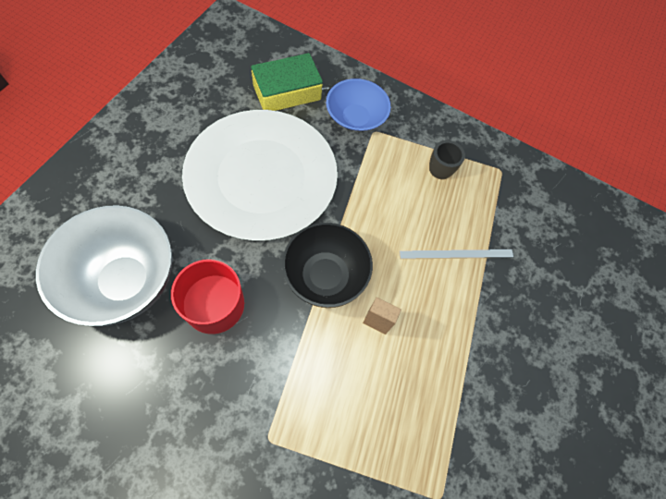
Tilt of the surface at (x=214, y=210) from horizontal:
12°
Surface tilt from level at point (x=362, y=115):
0°
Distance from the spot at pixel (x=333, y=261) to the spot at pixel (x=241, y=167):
19.8 centimetres
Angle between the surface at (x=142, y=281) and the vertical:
86°
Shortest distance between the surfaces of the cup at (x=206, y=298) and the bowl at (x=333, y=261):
5.4 centimetres
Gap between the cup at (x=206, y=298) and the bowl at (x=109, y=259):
1.0 centimetres
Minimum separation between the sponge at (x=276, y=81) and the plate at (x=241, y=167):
0.6 centimetres
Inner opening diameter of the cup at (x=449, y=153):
3.7 centimetres
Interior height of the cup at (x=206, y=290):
5.0 centimetres
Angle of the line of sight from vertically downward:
23°
